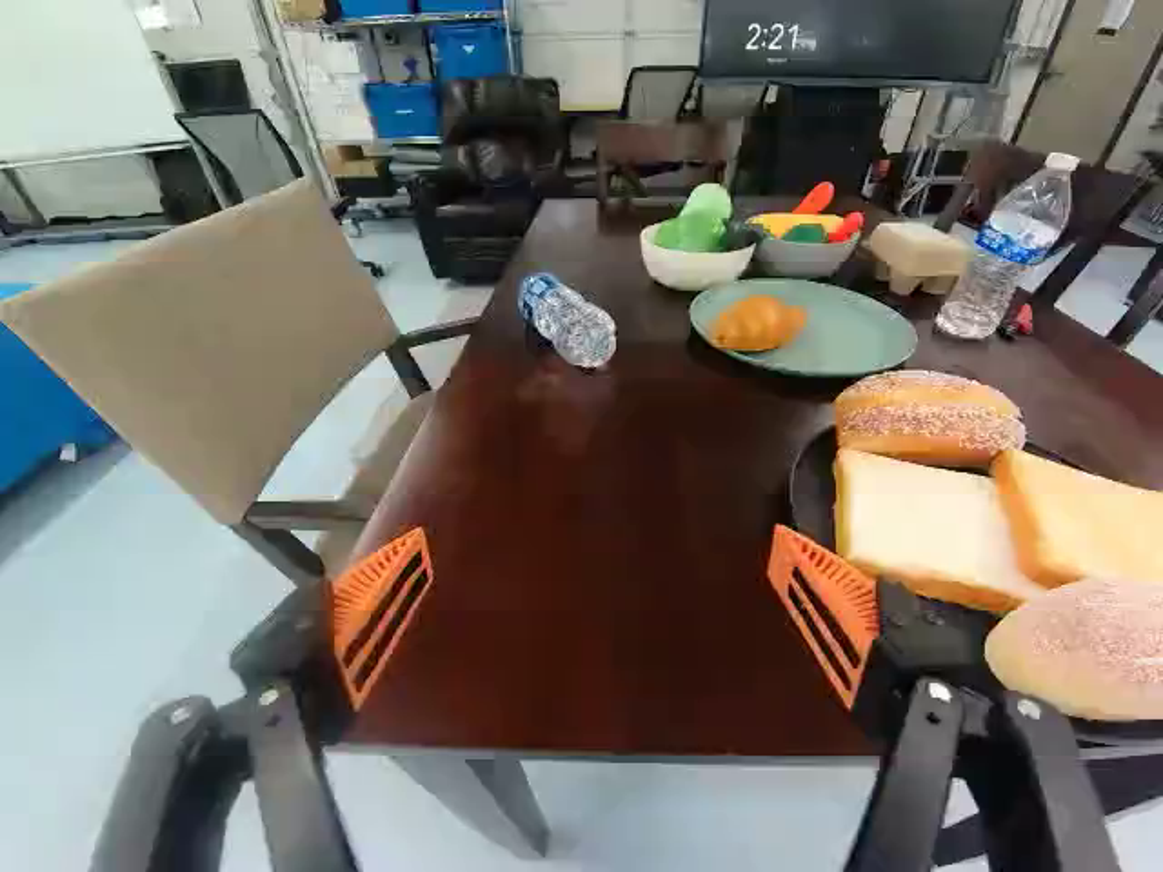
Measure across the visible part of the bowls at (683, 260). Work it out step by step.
Actual size ≈ 13.8 cm
Edge pixels: (642, 251), (740, 273)
Size in the image = √((740 − 642)² + (273 − 251)²) = 100 px
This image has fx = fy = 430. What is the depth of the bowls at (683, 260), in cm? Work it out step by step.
Depth = focal length × actual size ÷ size in the image = 430 × 13.8 ÷ 100 = 59.3 cm
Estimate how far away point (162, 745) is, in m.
0.093
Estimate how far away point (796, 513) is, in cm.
29.4
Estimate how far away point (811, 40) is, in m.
2.472
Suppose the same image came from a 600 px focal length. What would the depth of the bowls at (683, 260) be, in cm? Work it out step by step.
Depth = focal length × actual size ÷ size in the image = 600 × 13.8 ÷ 100 = 82.8 cm
